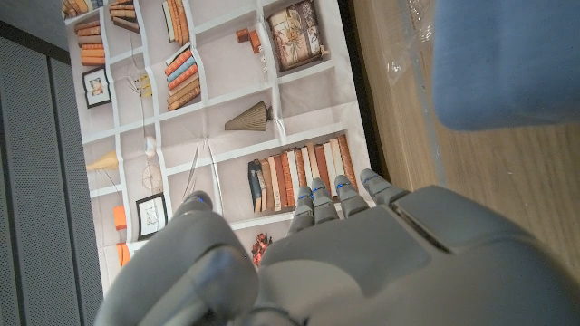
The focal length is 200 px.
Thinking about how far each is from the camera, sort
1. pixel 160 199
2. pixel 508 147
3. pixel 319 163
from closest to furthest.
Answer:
pixel 508 147 < pixel 319 163 < pixel 160 199

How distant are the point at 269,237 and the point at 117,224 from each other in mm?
468

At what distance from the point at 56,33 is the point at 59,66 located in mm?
172

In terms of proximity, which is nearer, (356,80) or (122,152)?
(356,80)

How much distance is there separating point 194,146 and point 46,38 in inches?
58.07

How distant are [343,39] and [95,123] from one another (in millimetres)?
763

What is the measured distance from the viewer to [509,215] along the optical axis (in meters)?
0.161

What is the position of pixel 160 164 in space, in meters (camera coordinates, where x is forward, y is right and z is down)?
(0.575, -0.359, -0.014)

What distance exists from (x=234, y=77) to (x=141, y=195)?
0.409 metres

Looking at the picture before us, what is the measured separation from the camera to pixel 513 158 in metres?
0.149

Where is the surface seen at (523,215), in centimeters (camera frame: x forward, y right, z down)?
(14.9, 17.5, 3.1)

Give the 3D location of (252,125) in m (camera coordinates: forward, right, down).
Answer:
(0.520, -0.089, -0.105)

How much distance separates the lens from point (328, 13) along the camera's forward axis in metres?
0.479

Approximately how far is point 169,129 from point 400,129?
0.577 metres

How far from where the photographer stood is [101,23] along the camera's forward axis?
635mm

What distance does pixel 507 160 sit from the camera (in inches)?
6.08

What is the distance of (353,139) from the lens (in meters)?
0.465

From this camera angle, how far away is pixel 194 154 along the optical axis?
0.554 meters

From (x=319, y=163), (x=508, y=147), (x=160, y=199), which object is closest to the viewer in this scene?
(x=508, y=147)

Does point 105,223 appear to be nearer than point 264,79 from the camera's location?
No

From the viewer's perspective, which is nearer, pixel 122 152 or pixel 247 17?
pixel 247 17

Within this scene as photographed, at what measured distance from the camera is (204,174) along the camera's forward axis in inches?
21.50

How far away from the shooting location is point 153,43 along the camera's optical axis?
591mm
